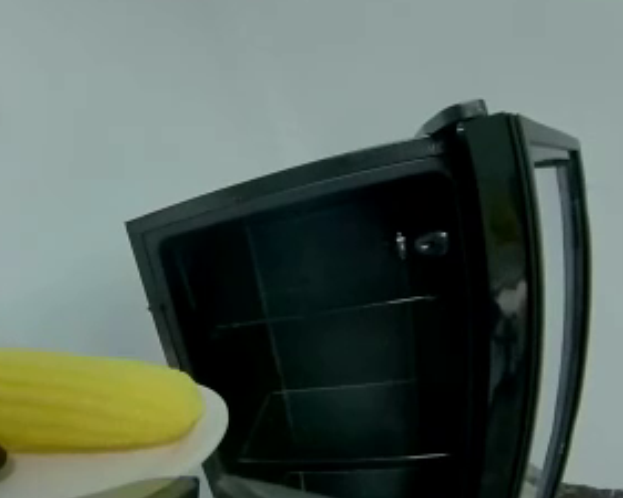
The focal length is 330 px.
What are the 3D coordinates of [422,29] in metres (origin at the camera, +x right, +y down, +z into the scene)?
(0.329, -0.610, 0.908)

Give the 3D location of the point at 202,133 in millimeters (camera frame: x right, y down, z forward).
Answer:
(-311, -358, 975)

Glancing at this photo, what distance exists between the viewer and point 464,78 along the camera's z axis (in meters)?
0.895

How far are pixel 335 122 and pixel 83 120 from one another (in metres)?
0.713

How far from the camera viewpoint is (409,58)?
93.9 cm

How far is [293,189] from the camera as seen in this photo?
1.146 feet

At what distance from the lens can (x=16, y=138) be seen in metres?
0.552

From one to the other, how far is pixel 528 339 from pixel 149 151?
0.884 m

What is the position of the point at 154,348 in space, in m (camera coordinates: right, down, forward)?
(-0.383, 0.242, 0.736)

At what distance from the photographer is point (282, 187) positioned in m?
0.350

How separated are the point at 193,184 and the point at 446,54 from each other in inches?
30.89

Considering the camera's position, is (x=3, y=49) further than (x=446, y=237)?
Yes

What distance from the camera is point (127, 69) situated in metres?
0.802

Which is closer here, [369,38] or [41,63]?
[41,63]

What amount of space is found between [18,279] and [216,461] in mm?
550

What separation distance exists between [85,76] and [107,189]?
314 millimetres

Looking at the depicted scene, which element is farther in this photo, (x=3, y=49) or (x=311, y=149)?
(x=311, y=149)

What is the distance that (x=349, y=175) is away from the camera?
0.342 metres

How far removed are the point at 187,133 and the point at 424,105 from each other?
66.9cm

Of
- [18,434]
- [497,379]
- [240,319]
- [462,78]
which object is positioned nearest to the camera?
[18,434]

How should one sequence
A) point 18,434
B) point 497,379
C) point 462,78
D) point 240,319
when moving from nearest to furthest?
1. point 18,434
2. point 497,379
3. point 240,319
4. point 462,78

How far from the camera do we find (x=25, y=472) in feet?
0.278

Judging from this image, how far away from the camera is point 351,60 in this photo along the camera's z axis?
3.277 ft
